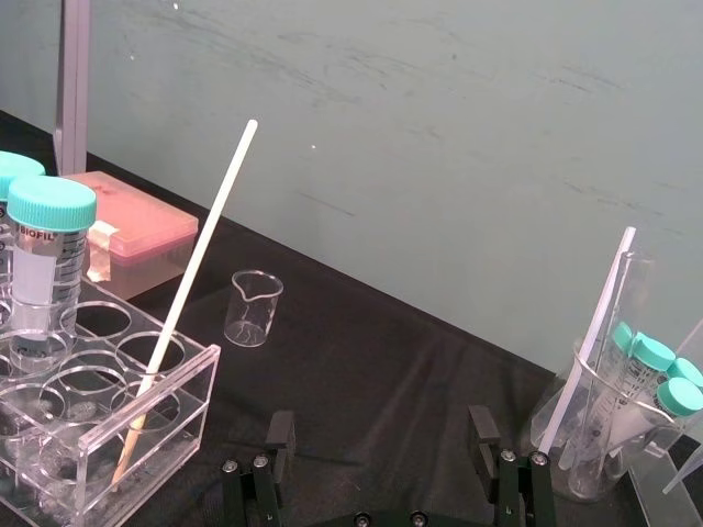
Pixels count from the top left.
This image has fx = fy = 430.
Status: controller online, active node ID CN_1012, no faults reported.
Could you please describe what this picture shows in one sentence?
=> A robot gripper's view of a black-covered surface holding a clear rack with capped tubes and a white stick, a small empty beaker, a pinkish-lidded box, and a larger clear container filled with tubes and a stick.
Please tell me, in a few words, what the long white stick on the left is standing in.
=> The clear plastic rack
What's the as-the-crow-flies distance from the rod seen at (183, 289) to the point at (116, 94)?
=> 82.7cm
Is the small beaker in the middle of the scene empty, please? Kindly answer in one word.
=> Yes
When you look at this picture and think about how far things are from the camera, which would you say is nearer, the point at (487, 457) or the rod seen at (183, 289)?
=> The point at (487, 457)
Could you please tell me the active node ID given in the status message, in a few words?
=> CN_1012
